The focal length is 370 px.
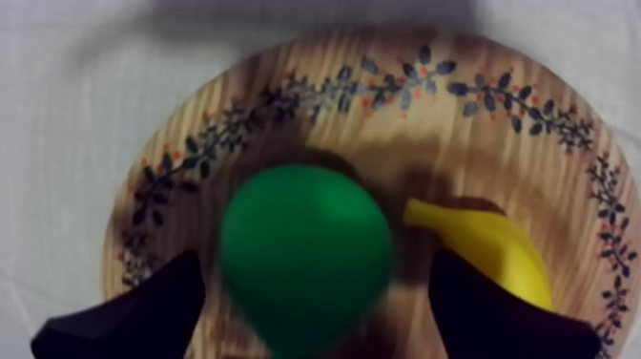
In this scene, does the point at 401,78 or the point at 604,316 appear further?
the point at 604,316

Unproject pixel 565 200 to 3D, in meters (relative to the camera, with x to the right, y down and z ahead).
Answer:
(0.112, 0.009, 0.152)

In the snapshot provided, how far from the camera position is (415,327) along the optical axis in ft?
0.568

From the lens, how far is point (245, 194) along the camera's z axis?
12.5 cm

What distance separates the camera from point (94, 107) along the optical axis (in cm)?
15.1

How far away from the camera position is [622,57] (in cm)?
14.7

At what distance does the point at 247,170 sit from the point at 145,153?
1.86 inches

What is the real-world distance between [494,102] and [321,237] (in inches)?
3.60

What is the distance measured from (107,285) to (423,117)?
0.572ft

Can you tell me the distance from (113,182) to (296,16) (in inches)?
4.56

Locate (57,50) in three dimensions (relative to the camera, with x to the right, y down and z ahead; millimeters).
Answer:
(-141, -67, 144)

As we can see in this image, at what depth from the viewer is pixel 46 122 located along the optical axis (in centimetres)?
15.1

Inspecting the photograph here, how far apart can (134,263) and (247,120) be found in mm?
91

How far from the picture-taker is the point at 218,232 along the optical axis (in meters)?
0.160

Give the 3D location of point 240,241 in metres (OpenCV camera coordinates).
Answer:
(-0.030, 0.020, 0.119)

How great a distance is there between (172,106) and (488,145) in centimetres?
14.0

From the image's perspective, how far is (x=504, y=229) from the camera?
14.0cm

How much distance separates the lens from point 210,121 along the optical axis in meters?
0.146

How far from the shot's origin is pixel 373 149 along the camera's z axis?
0.151m

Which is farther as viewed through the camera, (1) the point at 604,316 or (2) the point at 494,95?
(1) the point at 604,316
